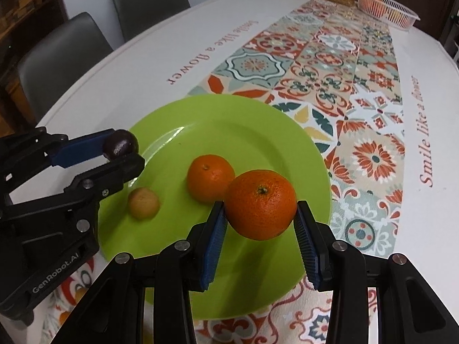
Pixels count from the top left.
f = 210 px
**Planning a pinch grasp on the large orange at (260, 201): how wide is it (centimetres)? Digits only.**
3.9

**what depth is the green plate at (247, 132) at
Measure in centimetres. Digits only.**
21.0

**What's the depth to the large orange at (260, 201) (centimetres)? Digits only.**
10.3

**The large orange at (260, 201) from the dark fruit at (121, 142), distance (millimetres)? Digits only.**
100

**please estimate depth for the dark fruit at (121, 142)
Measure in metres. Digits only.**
0.118

